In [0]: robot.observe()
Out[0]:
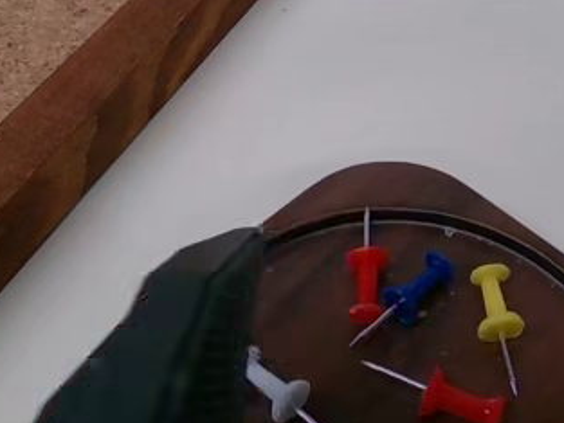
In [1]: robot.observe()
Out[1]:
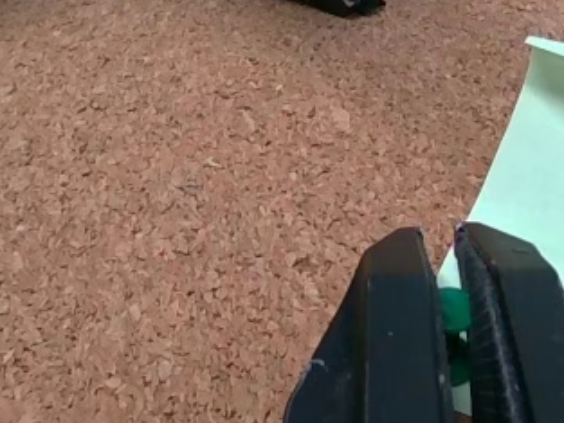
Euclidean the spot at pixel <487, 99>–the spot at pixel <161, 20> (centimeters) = 7
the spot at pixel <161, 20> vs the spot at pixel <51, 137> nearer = spot at pixel <51, 137>
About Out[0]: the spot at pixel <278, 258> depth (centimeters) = 14
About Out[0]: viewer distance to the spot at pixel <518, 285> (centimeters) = 13
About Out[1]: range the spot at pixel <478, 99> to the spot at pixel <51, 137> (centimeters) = 8
